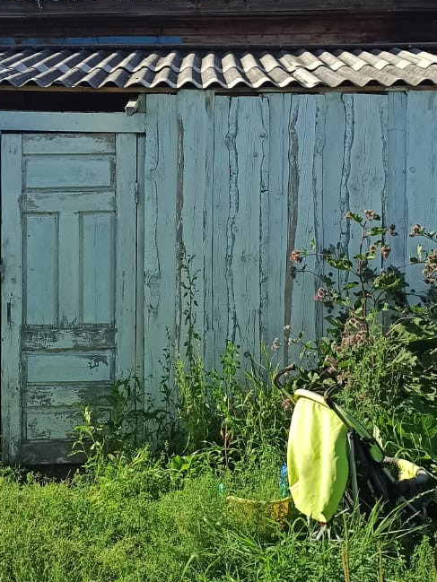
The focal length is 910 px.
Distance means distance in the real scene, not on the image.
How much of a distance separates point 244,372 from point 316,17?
4.34 m

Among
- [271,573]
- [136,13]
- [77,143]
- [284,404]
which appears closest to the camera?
[271,573]

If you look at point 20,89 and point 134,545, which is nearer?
point 134,545

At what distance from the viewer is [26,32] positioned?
29.3ft

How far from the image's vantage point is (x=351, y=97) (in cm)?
617

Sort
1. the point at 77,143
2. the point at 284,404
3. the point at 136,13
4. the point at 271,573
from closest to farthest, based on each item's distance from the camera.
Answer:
the point at 271,573 → the point at 284,404 → the point at 77,143 → the point at 136,13

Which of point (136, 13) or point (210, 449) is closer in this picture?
point (210, 449)

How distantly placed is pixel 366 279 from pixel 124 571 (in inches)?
96.5

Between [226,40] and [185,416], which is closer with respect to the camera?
[185,416]

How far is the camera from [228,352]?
6089 mm

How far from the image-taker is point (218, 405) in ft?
19.6

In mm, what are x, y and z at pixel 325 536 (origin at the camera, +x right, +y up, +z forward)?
(470, -1079, 4236)

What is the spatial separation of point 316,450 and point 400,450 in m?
0.96

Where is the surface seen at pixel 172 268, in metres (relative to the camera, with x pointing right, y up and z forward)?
(-0.32, 0.16, 6.25)

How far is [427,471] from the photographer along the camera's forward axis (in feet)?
14.9

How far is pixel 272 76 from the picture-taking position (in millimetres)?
6372

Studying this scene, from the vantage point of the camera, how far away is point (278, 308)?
20.8 feet

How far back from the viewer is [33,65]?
6892mm

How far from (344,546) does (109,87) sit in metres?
3.64

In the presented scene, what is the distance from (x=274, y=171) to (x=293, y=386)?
1485 millimetres

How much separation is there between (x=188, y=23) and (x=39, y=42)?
5.07 ft

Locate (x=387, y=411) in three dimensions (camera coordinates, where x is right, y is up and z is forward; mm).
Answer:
(914, -639, 5115)

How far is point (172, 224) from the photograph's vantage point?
6224 mm
